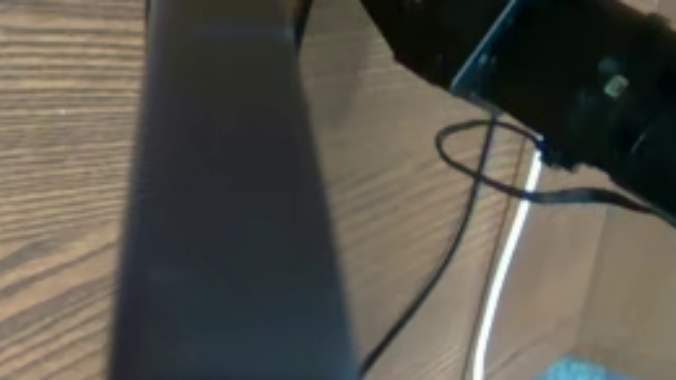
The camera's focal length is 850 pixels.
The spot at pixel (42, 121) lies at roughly 10.8in from the camera.
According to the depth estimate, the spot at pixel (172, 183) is 2.4in from the camera.
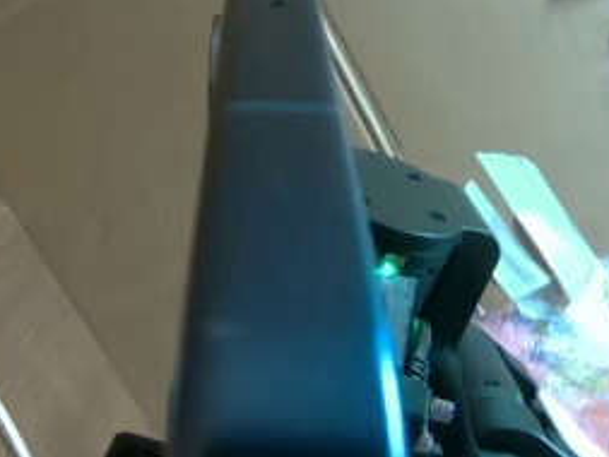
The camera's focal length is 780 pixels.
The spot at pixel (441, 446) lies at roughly 11.6in from the camera.
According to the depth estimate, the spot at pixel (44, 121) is 36.4in from the camera.
